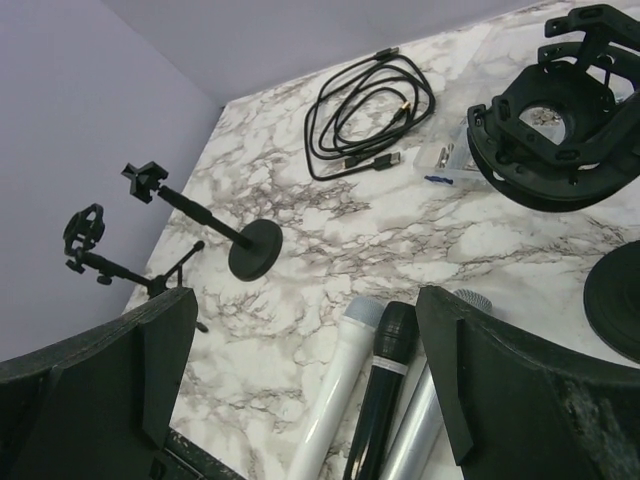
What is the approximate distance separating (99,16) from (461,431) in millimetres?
1039

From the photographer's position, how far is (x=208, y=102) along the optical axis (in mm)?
1031

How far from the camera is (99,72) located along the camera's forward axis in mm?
833

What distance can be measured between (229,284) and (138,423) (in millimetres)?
571

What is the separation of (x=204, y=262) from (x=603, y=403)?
73.1 cm

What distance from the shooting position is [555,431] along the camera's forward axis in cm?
6.2

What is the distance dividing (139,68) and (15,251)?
47.6 cm

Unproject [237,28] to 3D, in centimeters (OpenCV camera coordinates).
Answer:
(-17.3, -43.4, 79.1)

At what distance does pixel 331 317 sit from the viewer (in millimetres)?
506

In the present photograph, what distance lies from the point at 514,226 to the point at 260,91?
2.327 feet

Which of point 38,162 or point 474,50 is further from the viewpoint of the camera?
point 38,162

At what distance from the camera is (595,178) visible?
7.57 inches

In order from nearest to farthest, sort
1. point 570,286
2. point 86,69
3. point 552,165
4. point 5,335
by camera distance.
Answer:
point 552,165, point 570,286, point 5,335, point 86,69

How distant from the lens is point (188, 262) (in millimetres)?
770

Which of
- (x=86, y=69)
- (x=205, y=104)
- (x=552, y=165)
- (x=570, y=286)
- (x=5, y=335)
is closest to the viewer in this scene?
(x=552, y=165)

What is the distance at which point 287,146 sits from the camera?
0.752 m

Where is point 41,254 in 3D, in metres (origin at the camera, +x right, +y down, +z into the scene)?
(-0.551, 0.024, 0.760)

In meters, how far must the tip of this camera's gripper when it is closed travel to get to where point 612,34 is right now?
0.199

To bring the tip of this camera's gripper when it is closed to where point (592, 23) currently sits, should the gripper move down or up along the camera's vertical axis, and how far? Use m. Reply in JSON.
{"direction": "up", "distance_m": 0.128}

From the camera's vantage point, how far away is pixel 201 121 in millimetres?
1017

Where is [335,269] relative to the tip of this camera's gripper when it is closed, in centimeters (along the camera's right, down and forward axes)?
(2.4, 1.8, 39.0)

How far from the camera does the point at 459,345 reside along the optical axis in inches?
4.13

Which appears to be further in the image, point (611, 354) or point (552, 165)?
point (611, 354)

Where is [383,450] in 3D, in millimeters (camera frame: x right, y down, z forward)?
(58, 199, 372)

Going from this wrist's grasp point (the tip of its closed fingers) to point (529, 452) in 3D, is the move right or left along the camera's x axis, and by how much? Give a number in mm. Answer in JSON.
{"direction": "right", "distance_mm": 44}

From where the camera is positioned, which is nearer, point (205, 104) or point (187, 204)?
point (187, 204)

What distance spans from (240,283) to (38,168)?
1.580 feet
